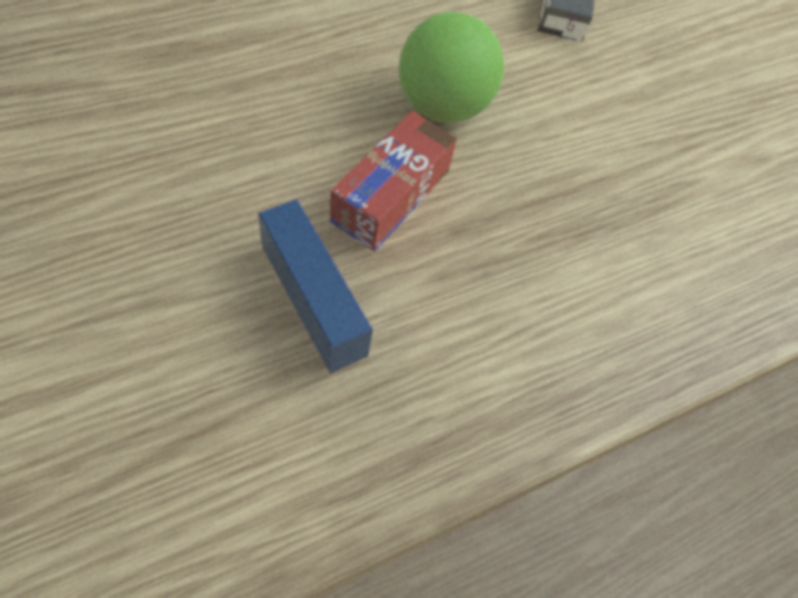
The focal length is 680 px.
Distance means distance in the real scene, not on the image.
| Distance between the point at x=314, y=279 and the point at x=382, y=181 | 0.065 metres |
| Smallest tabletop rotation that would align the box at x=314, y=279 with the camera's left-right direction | 61 deg |
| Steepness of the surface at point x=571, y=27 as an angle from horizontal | 90 deg |
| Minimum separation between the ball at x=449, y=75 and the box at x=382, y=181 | 0.009 metres |
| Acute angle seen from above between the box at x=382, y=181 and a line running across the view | 54 deg |
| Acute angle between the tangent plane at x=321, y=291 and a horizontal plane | 0 deg |
